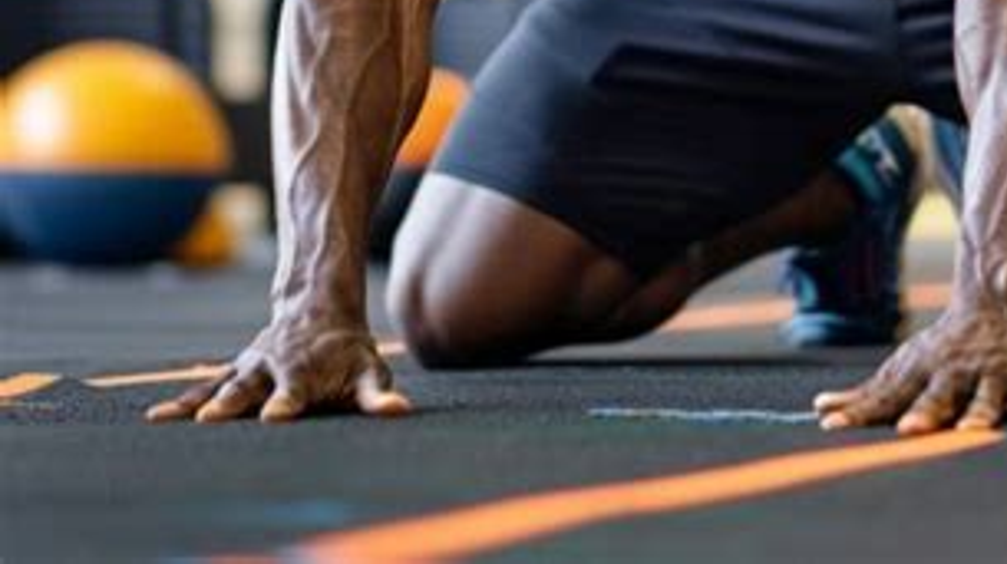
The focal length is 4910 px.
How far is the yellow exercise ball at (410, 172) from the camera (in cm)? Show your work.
Endpoints: (456, 71), (376, 265)
Real size ≈ 37.3 cm
Apparent size = √((456 - 376)² + (265 - 71)²) = 210 px
Depth = focal length · real size / apparent size = 4910 · 37.3 / 210 = 872.1 cm
